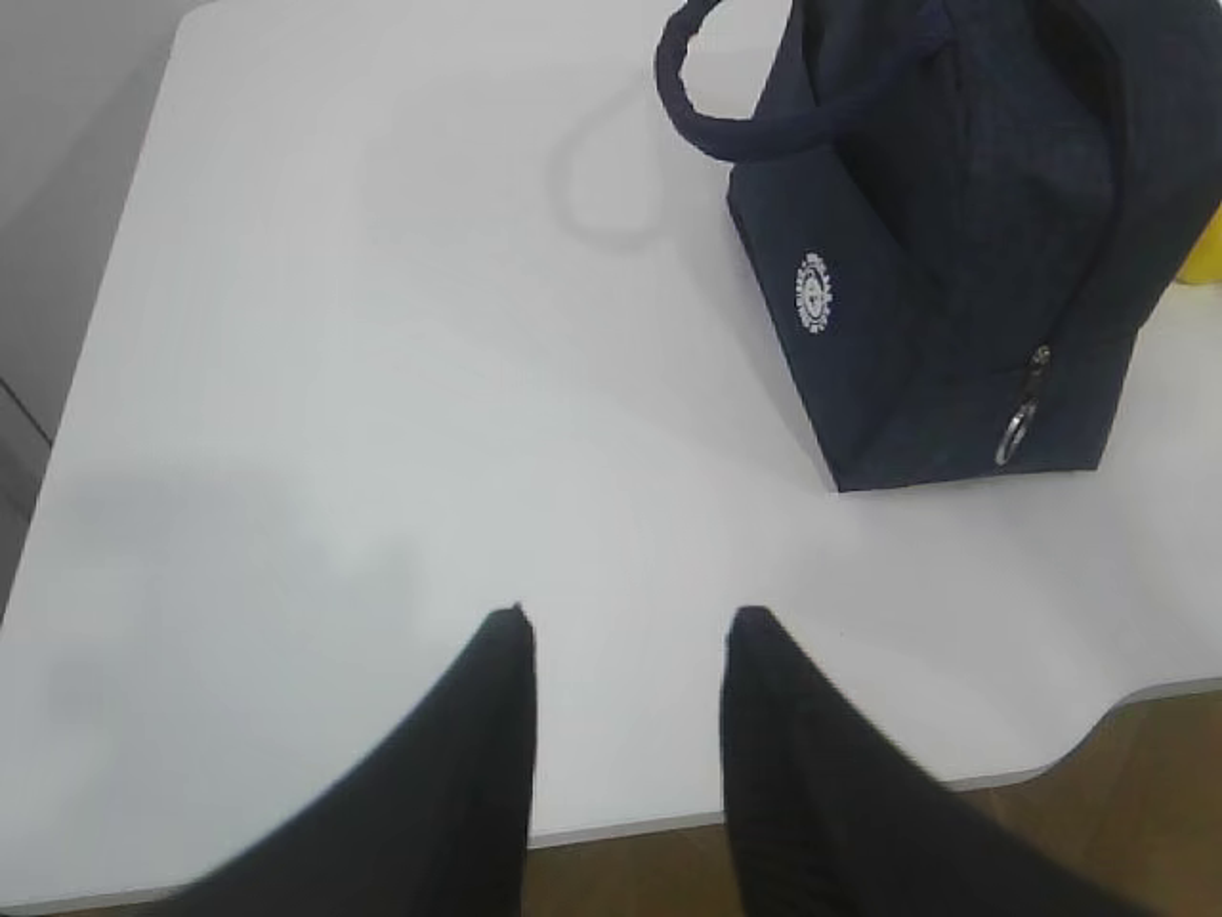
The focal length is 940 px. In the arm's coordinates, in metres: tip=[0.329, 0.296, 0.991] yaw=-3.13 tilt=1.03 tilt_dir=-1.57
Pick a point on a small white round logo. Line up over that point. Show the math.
Small white round logo: at (816, 295)
Going straight down, the gripper lands: below the picture
Offset right in the picture ~ 0.091 m
Offset up in the picture ~ 0.259 m
Picture right, in the arm's axes = (cos(yaw), sin(yaw)) = (cos(-3.13), sin(-3.13)) = (-1.000, -0.012)
Picture up, in the arm's axes = (-sin(yaw), cos(yaw)) = (0.012, -1.000)
Move = offset right * picture right + offset up * picture up = 0.091 * (-1.000, -0.012) + 0.259 * (0.012, -1.000) = (-0.088, -0.260) m
New position = tip + move = (0.329, 0.296) + (-0.088, -0.260) = (0.241, 0.036) m
Distance to move = sqrt((-0.088)**2 + (-0.260)**2) = 0.274 m
Lined up before the move (within 0.02 m)? 0.274 >= 0.02, so no
